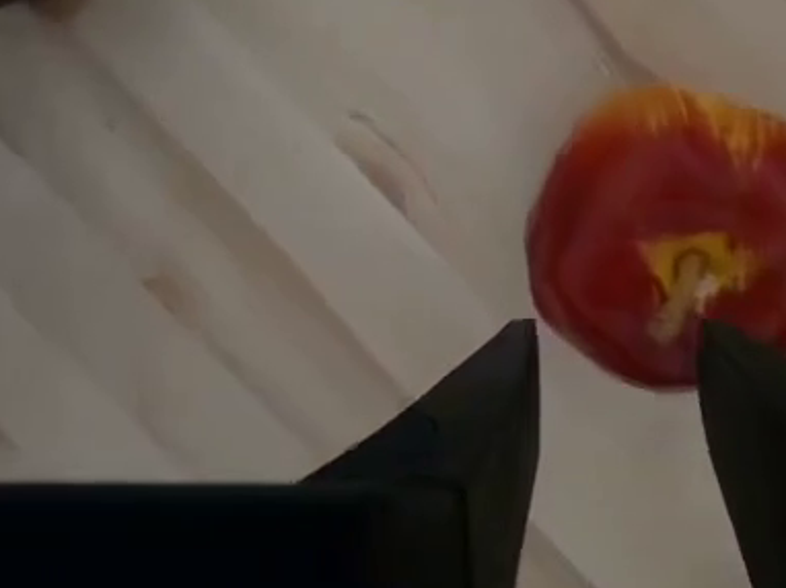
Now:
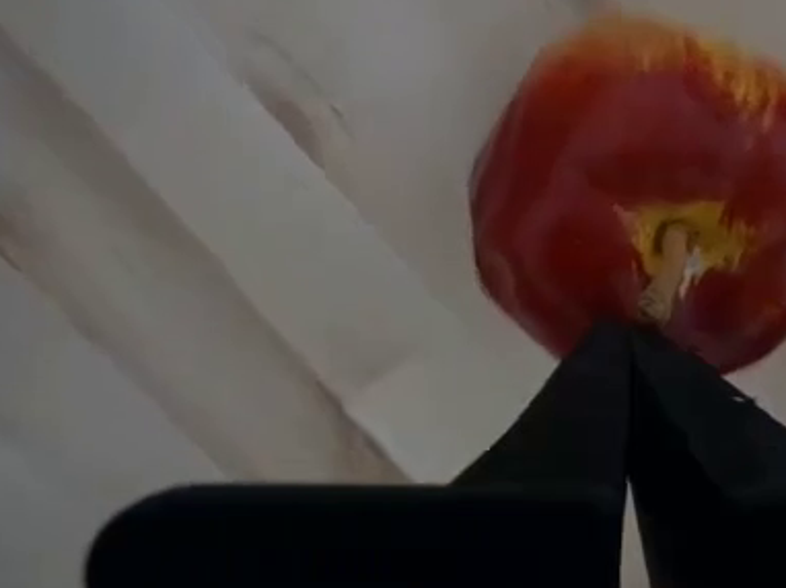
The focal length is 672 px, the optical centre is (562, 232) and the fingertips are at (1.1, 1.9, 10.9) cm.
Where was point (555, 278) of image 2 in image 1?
[592, 303]
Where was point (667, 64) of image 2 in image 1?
[671, 124]
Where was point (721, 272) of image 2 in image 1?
[730, 291]
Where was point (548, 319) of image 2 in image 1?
[589, 336]
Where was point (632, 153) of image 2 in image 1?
[646, 198]
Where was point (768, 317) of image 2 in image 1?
[777, 328]
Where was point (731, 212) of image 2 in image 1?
[733, 241]
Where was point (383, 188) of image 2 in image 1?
[461, 236]
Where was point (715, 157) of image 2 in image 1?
[714, 196]
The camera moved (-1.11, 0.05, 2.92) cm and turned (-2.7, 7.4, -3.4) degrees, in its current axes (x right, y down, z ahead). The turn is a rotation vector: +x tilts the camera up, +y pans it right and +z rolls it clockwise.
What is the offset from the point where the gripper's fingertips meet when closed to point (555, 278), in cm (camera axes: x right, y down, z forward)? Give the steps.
In image 1: (592, 303)
Lens distortion: small
With the camera's turn undone = (592, 303) rotated by (2.7, -7.4, 3.4) degrees = (502, 270)
Shift in x = 502 - 555 = -53 px
Pixels from centre = 502 - 562 = -60 px
Depth = (focal length × move right - pixels from centre × move ahead) / shift = (672 × (-1.11) - (-60) × 2.92) / (-53) = (-745.92 - (-175.2)) / (-53) = -570.72 / (-53) = 10.8 cm
Right of the camera = (x - centre x) × depth / focal length = (555 - 562) × 10.8 / 672 = -0.1 cm
Down from the camera = (y - centre y) × depth / focal length = (278 - 232) × 10.8 / 672 = 0.7 cm
From the fingertips = (right, down, depth) - fingertips = (-0.1, 0.7, 10.8) - (1.1, 1.9, 10.9) = (-1.2, -1.2, -0.1) cm
Would the fingertips close on that exact spot? maybe
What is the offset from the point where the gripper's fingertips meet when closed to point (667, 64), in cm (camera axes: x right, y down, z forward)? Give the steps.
In image 1: (671, 124)
Lens distortion: small
With the camera's turn undone = (671, 124) rotated by (2.7, -7.4, 3.4) degrees = (591, 97)
Shift in x = 591 - 667 = -76 px
Pixels from centre = 591 - 562 = 29 px
Depth = (focal length × move right - pixels from centre × move ahead) / shift = (672 × (-1.11) - 29 × 2.92) / (-76) = (-745.92 - 84.68) / (-76) = -830.6 / (-76) = 10.9 cm
Right of the camera = (x - centre x) × depth / focal length = (667 - 562) × 10.9 / 672 = 1.7 cm
Down from the camera = (y - centre y) × depth / focal length = (64 - 232) × 10.9 / 672 = -2.7 cm
From the fingertips = (right, down, depth) - fingertips = (1.7, -2.7, 10.9) - (1.1, 1.9, 10.9) = (0.6, -4.6, 0.0) cm
Would the fingertips close on that exact spot? no
